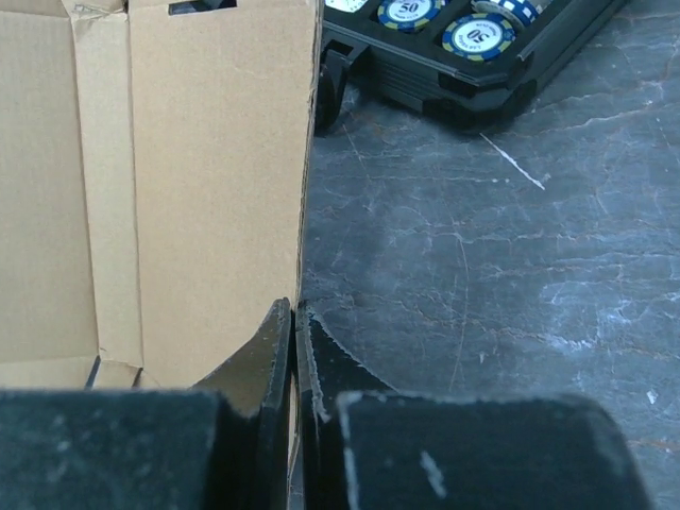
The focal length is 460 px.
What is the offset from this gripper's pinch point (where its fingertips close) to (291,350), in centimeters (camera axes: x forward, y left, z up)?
(-4.0, -0.4, -0.5)

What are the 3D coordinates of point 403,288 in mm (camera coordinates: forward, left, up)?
(270, -36, -19)

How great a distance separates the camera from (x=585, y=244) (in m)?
0.260

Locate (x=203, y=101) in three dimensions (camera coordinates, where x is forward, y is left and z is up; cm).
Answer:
(15.8, 4.8, 5.4)

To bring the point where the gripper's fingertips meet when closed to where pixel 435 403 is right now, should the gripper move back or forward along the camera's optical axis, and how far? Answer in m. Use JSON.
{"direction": "back", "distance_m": 0.115}

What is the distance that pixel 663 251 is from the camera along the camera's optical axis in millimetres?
250

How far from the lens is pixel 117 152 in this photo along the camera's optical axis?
7.29 inches

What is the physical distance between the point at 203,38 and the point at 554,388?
21.6 centimetres

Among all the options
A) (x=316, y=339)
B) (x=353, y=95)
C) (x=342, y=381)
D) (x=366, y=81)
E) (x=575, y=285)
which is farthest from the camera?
(x=353, y=95)

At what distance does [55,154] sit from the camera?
184 millimetres

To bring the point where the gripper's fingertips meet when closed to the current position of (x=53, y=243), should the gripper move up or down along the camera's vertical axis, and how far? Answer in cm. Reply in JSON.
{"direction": "up", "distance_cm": 2.2}

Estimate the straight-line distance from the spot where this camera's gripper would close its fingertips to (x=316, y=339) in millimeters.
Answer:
44

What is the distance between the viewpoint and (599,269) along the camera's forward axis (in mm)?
252

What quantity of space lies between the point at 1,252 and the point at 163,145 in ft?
0.306

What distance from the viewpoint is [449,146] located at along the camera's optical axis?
0.312m

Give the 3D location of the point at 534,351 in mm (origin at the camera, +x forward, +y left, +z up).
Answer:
(239, -97, -48)

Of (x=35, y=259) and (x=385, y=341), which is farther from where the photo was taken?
(x=385, y=341)

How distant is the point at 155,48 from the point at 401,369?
0.190 metres

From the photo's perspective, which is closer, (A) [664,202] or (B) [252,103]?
(B) [252,103]

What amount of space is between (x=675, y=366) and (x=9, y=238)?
30.6cm

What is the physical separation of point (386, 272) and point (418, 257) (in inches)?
0.81

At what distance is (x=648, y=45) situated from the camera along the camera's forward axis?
0.316 metres

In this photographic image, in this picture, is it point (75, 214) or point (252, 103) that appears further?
point (75, 214)

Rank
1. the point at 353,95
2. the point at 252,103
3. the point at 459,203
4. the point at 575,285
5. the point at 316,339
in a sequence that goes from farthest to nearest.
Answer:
the point at 353,95
the point at 459,203
the point at 575,285
the point at 252,103
the point at 316,339

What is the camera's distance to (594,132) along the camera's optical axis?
0.293 meters

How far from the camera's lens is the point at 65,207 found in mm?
190

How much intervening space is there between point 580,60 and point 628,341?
196mm
